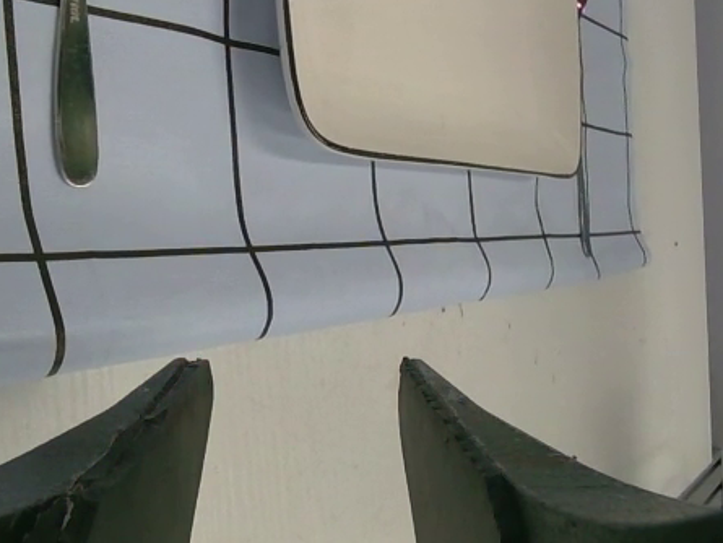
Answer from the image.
(1) What's the camera's distance to the table located at (301, 517) in millimeters?
Solution: approx. 269 millimeters
(2) The fork located at (75, 80) closer than point (293, 473)? True or false?
Solution: true
(3) distance camera point (406, 51)
In millimeters, please.
Solution: approx. 315 millimeters
(4) Depth to point (532, 353), please. In millimeters, please.
Solution: approx. 427 millimeters
(5) From the viewpoint of this shot, is point (164, 334) under 300 millimeters away? True or false?
Solution: true
(6) Let me check the distance from the table located at (301, 517) to the fork located at (75, 80). In millimeters, please.
Solution: approx. 193 millimeters
(7) Does point (125, 335) fall at a range of less than 100 millimeters from the camera? True or false?
Solution: false
(8) Is point (452, 85) or is point (536, 275) the farther one from the camera?
Solution: point (536, 275)
